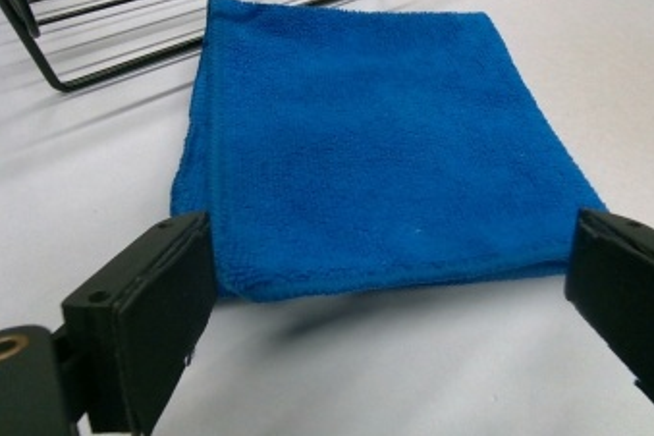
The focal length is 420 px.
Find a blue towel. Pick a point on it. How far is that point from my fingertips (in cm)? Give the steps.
Where the fingertips would meet: at (381, 232), depth ≈ 11.4 cm
Blue towel: at (381, 174), depth ≈ 16.4 cm
Ahead = object depth - fingertip depth = 16.4 - 11.4 = 5.0 cm
Right of the fingertips ≈ 0.4 cm
Down from the fingertips ≈ -1.9 cm
Straight-line distance = sqrt(ahead^2 + right^2 + down^2) = sqrt(5.0^2 + 0.4^2 + (-1.9)^2) = 5.4 cm
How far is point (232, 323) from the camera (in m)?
0.137
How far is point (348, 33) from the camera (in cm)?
21.0
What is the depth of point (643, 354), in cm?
7.5
